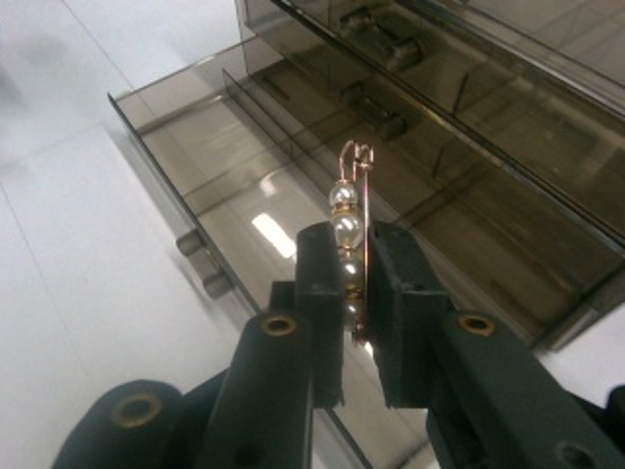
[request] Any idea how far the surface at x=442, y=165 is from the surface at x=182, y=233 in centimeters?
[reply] 12.7
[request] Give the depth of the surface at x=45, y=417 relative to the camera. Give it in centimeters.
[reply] 16.7
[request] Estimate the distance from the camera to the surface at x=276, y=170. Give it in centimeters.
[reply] 23.3
